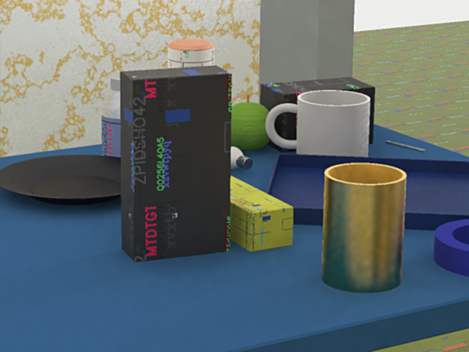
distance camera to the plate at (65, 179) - 156 cm.
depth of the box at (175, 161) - 130 cm.
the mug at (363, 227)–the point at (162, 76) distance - 23 cm.
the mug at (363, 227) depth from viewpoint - 123 cm.
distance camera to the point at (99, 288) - 125 cm.
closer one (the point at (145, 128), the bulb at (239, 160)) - The point at (145, 128).
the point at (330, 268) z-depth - 125 cm.
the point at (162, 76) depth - 128 cm.
